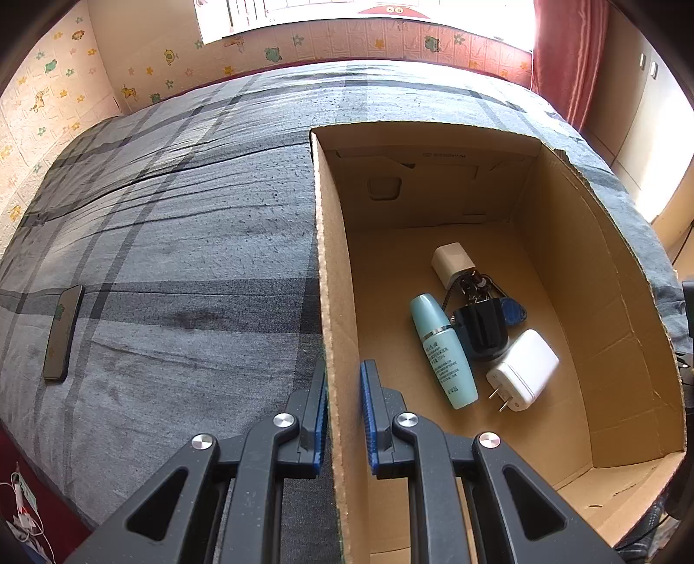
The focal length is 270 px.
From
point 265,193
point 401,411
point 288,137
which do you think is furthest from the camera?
point 288,137

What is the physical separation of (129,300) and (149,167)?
0.35m

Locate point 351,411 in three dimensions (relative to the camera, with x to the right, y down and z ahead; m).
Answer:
(0.003, 0.041, 0.093)

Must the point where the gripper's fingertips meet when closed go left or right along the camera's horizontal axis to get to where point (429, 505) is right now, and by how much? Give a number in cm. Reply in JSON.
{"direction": "right", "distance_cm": 2.0}

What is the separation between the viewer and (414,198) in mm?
228

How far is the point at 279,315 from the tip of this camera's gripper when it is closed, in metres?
0.10

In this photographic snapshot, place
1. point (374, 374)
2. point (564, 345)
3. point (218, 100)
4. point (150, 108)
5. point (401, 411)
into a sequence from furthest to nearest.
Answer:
point (150, 108) > point (218, 100) > point (564, 345) > point (374, 374) > point (401, 411)

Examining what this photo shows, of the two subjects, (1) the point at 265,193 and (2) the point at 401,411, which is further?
(1) the point at 265,193

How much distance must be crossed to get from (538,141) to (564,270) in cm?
12.4

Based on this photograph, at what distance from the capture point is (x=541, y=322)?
0.643 ft

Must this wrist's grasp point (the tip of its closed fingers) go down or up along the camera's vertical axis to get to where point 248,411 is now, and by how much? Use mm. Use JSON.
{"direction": "down", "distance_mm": 48}

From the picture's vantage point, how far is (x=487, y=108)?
43.1 cm

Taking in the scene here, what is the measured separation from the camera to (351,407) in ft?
0.31

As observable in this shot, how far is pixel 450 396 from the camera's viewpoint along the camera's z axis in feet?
0.53

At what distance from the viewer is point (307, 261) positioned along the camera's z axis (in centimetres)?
24.5

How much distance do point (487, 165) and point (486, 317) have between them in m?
0.14

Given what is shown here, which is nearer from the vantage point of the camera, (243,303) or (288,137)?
(243,303)

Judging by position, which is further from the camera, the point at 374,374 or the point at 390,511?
the point at 390,511

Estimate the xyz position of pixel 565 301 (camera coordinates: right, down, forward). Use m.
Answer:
(0.209, 0.001, 0.186)

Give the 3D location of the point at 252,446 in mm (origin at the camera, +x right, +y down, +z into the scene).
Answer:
(-26, 42, 65)

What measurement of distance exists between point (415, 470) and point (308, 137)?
432mm

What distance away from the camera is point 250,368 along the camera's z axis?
197mm

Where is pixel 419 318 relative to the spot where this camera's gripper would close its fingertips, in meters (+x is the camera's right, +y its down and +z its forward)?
(0.057, -0.022, 0.059)

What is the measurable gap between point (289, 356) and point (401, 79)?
2.303 ft

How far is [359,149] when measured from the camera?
0.18 meters

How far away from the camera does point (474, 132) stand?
6.67 inches

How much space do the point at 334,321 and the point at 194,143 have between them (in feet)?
1.79
